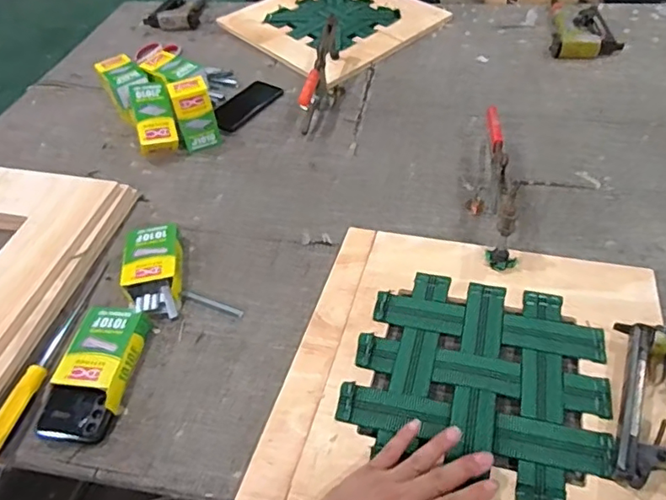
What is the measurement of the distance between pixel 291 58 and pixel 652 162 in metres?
0.756

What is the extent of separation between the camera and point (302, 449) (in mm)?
607

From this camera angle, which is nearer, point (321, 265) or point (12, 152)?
point (321, 265)

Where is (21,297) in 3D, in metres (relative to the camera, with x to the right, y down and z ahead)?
(-0.417, 0.062, 0.752)

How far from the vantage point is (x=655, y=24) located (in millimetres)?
1153

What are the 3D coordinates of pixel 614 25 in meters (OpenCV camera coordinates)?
(0.625, -0.497, 1.160)

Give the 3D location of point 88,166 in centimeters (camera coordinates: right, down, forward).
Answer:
(-45.0, -15.5, 101.3)

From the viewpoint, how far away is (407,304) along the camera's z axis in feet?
2.356

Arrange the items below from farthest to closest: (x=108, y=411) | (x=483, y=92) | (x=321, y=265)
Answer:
1. (x=483, y=92)
2. (x=321, y=265)
3. (x=108, y=411)

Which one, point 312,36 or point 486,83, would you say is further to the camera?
point 312,36

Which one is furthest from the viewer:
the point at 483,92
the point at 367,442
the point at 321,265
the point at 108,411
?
the point at 483,92

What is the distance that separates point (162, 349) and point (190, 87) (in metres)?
0.465

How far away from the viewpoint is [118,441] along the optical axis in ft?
2.133

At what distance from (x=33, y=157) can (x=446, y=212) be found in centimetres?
78.2

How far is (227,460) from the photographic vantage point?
0.620 meters

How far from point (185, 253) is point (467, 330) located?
0.427 metres

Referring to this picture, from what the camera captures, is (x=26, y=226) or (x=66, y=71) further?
(x=66, y=71)

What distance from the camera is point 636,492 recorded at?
539mm

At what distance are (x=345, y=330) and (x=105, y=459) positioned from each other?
30.7 cm

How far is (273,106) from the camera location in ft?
3.571

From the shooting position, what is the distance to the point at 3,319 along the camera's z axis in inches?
28.75

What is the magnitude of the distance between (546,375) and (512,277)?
0.468ft

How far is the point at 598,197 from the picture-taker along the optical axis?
82.9 centimetres
